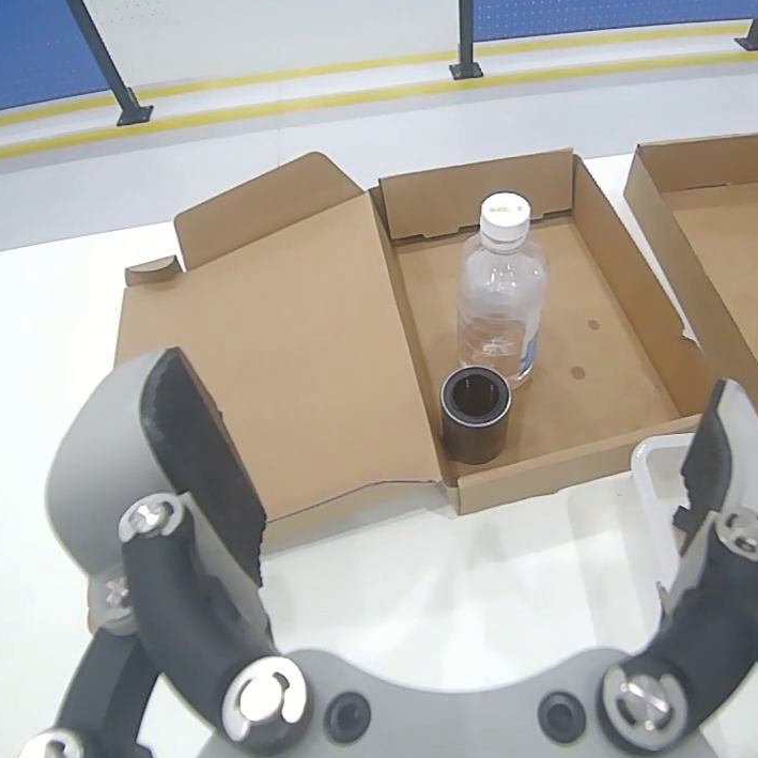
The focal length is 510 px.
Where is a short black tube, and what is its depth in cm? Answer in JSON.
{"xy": [476, 416], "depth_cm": 35.7}
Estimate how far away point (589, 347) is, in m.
0.47
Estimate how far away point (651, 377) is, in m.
0.45
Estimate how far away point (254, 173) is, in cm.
195.1
